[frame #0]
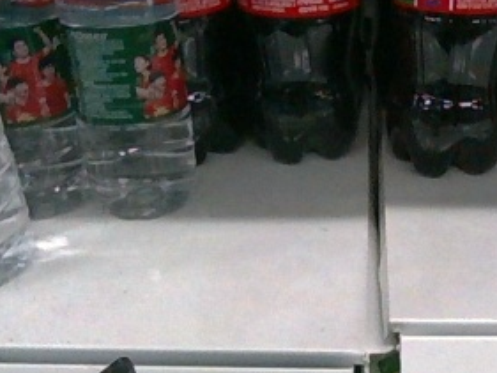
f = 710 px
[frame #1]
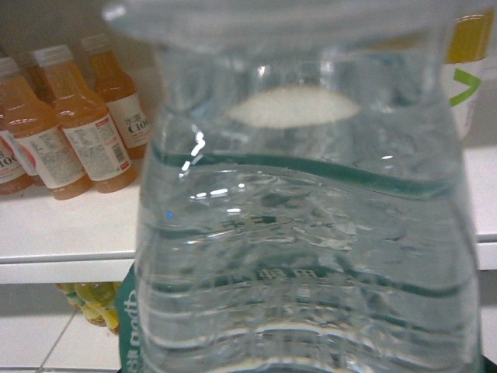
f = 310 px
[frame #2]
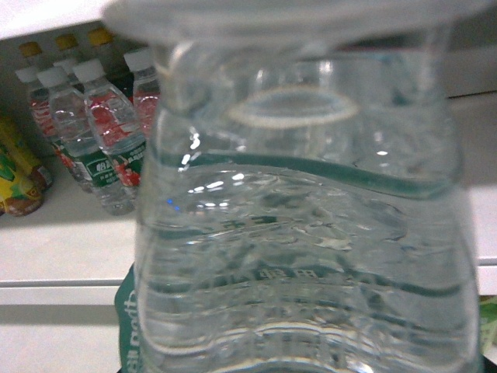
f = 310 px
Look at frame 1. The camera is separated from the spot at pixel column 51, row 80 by 39 cm.
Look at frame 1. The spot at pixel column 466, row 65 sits 31 cm from the camera.
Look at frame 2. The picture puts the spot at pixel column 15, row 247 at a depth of 49 cm.
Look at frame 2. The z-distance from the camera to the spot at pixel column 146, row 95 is 36 cm.
